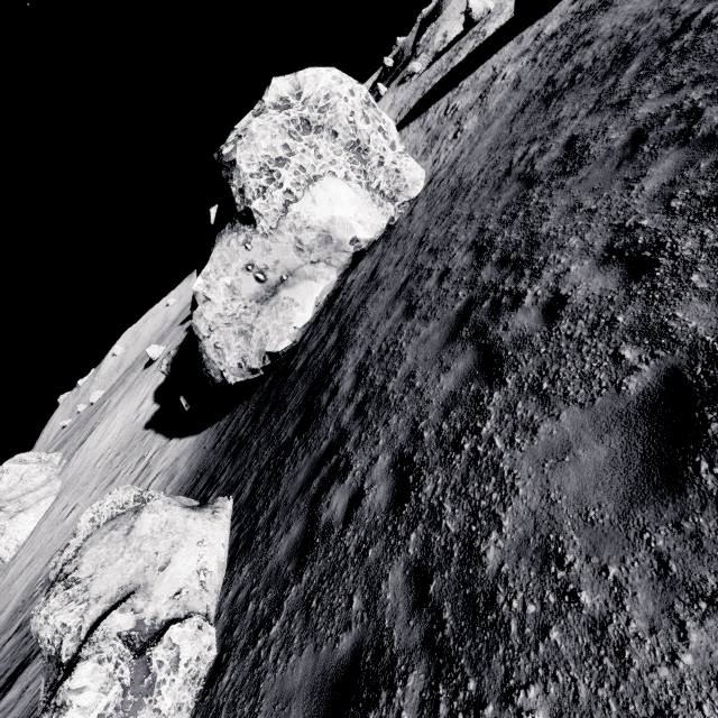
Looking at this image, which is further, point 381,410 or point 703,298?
point 381,410

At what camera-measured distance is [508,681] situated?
2639 millimetres

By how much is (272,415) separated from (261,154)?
9.77 meters

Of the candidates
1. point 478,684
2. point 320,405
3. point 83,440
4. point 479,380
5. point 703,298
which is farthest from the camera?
point 83,440

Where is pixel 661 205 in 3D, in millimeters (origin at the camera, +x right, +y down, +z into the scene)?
(4017, -2035, 4770)

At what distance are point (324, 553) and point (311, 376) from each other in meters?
7.26

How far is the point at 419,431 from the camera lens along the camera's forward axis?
555 cm

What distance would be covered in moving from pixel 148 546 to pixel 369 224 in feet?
41.2

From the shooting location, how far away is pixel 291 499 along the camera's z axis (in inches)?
290

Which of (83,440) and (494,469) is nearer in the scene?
(494,469)

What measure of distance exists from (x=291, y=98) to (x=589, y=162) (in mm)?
11503

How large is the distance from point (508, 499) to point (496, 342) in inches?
102

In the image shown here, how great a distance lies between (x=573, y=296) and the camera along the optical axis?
16.0 feet

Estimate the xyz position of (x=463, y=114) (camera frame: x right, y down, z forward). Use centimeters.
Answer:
(576, -1340, 1972)

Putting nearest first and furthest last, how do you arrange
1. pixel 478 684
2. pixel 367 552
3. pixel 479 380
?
pixel 478 684 < pixel 367 552 < pixel 479 380

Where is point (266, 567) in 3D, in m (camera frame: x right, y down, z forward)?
(-1.65, 3.70, 6.38)

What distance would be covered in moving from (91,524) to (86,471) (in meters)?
37.0

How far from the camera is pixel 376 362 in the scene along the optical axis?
8.62 m

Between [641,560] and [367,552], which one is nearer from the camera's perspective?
[641,560]

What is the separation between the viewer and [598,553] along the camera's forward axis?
2.75 meters

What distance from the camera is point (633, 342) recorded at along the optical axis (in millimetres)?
3744

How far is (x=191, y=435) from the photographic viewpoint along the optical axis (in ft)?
84.5

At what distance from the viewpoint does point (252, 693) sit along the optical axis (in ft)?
15.0
